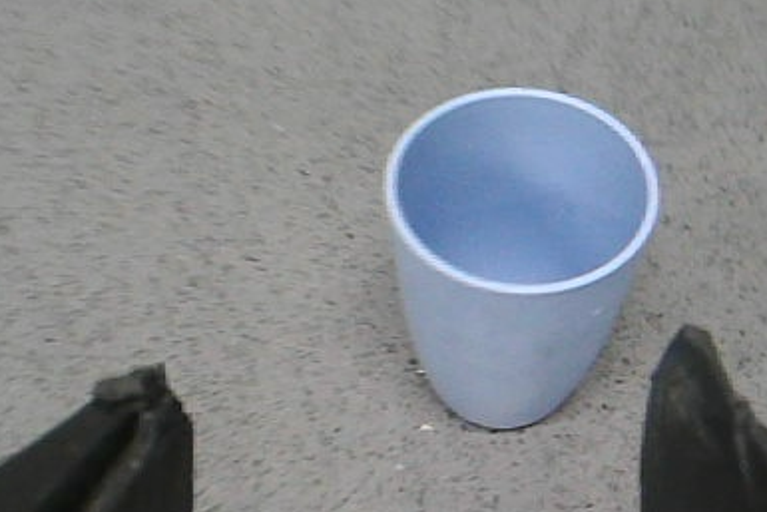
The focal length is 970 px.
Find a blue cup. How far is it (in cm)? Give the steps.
Location: (522, 190)
Edge pixels: (505, 87), (556, 408)
Size in the image = √((556 - 505)² + (408 - 87)²) = 325 px
Real size ≈ 11.0 cm
Depth = focal length × real size / size in the image = 970 × 11.0 / 325 = 32.8 cm
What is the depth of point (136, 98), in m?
0.459
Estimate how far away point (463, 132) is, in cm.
31.2
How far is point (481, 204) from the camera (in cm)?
33.9
